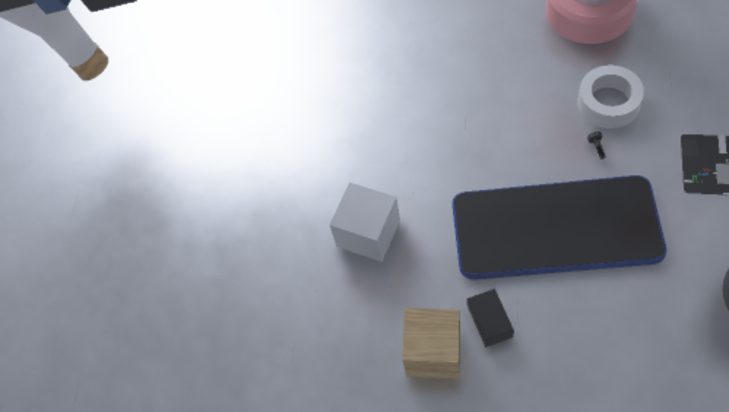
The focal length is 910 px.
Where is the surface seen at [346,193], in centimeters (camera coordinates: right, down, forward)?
(-1.4, -1.0, 71.7)

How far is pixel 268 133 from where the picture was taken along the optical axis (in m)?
0.80

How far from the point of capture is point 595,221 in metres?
0.72

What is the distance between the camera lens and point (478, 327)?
27.03 inches

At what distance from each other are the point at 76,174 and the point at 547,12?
17.48 inches

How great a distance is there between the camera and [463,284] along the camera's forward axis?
28.10 inches

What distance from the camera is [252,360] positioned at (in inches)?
27.71

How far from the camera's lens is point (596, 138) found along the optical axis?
751 mm

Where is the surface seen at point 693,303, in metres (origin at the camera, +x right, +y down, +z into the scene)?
(0.241, 0.071, 0.688)

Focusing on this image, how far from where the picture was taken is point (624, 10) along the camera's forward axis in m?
0.78

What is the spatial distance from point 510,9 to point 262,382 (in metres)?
0.40

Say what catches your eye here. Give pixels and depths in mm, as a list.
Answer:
- phone (557, 228): 718 mm

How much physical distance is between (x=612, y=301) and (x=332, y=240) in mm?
221

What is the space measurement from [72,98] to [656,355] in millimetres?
555

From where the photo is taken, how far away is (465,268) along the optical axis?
711 millimetres
